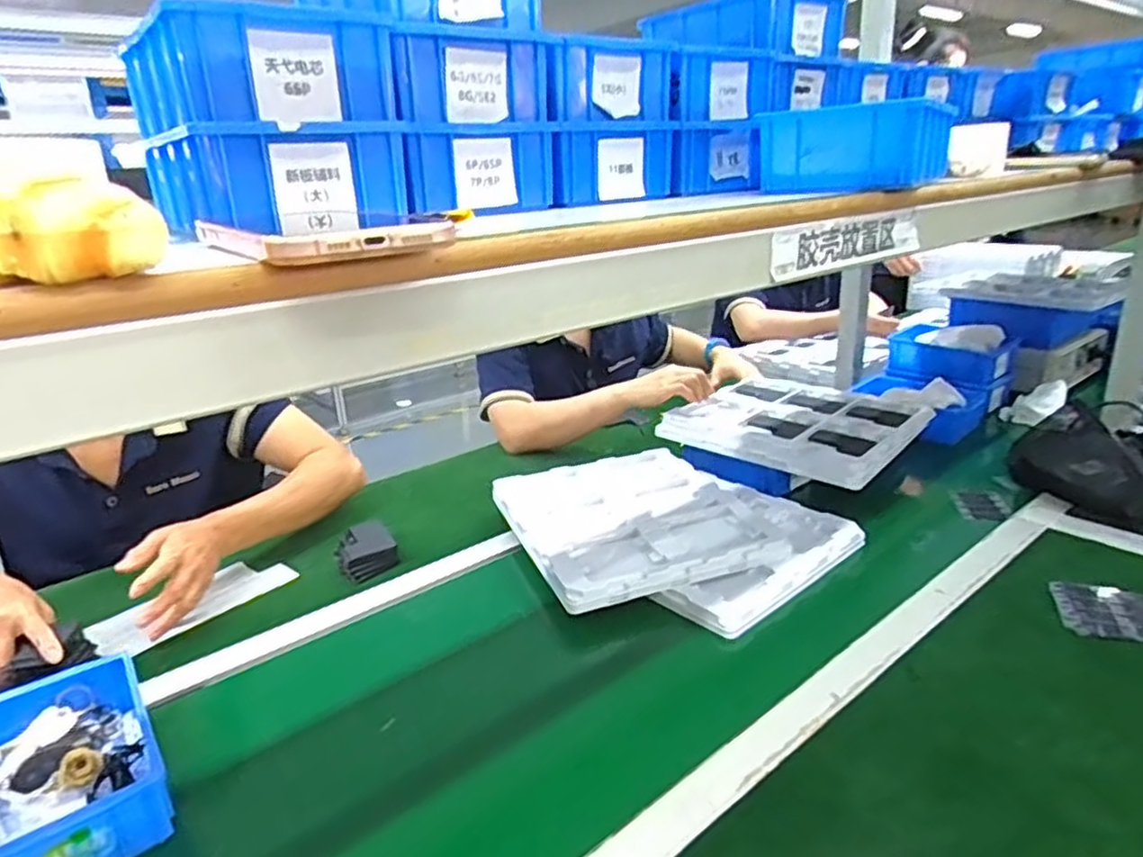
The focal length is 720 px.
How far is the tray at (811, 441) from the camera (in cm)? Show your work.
Endpoints: (670, 409), (900, 453)
Physical size ≈ 36.6 cm
Size in pixels = √((900 - 670)² + (453 - 409)²) = 234 px
Depth = focal length · physical size / size in pixels = 720 · 36.6 / 234 = 112.6 cm
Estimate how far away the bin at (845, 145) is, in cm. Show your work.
Endpoints: (759, 153), (950, 140)
Physical size ≈ 16.2 cm
Size in pixels = √((950 - 759)² + (153 - 140)²) = 191 px
Depth = focal length · physical size / size in pixels = 720 · 16.2 / 191 = 61.1 cm
